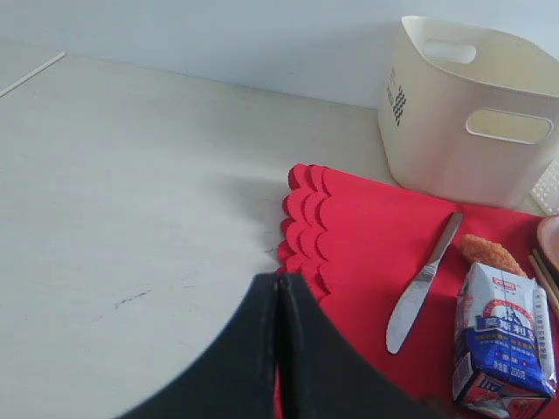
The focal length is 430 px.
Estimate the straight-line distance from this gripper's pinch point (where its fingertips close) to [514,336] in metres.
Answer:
0.22

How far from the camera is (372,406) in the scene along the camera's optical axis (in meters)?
0.06

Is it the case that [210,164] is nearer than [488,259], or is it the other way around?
[488,259]

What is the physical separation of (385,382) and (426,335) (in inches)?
11.43

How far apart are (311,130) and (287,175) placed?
0.12m

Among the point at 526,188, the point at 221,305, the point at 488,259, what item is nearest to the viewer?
the point at 221,305

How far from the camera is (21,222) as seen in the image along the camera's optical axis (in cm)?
37.7

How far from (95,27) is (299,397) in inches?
27.67

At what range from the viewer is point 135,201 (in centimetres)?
41.9

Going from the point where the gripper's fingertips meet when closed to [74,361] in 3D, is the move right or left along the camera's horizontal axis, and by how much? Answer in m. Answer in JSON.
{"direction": "left", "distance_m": 0.134}

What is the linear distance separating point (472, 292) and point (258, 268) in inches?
6.57

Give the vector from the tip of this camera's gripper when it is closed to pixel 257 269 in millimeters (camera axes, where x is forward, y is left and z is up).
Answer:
(251, 20, -36)

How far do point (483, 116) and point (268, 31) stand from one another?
31.6cm

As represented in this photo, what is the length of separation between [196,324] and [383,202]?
0.23 m

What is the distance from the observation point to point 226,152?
0.52m

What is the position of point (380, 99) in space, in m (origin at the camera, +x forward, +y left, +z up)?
(0.633, -0.151, 0.134)

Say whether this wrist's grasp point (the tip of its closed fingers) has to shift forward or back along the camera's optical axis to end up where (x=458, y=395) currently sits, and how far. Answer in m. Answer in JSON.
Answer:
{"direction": "forward", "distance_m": 0.159}

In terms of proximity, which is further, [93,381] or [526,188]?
[526,188]

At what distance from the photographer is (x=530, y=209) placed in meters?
0.51

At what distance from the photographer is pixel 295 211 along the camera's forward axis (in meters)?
0.42

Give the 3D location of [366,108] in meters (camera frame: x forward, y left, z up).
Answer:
(0.679, -0.140, 0.129)

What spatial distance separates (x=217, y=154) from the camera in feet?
1.67

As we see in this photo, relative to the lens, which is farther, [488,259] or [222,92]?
[222,92]

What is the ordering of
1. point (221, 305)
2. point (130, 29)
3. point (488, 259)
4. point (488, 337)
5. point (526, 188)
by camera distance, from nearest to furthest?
1. point (488, 337)
2. point (221, 305)
3. point (488, 259)
4. point (526, 188)
5. point (130, 29)

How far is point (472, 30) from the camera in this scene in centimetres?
60.2

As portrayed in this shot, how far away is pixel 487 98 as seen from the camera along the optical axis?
397mm

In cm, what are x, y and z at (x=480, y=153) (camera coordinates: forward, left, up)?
(43.6, -20.4, 3.7)
